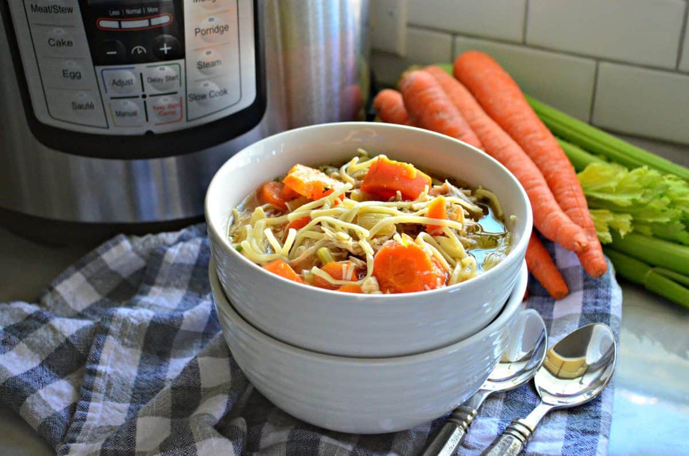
Please identify which of the sliced carrot in soup seen at (406,268) and the whole carrot seen at (531,141) is nearest the camera. The sliced carrot in soup is closer to the camera.
Teleop here, how wide is the white ceramic bowl seen at (351,309) so I can set the jaws? [metres] 0.138 m wide.
Any idea how far the whole carrot seen at (531,141) is from the sliced carrot in soup seen at (406,268)? [metres] Roughly 0.242 m in a straight line.
how long is the thing, the sliced carrot in soup seen at (406,268)
[metres] Best guess, 0.033 m.
Which is the more distant of the spoon bowl seen at (577,367) and the white ceramic bowl seen at (351,309)? Looks like the spoon bowl.
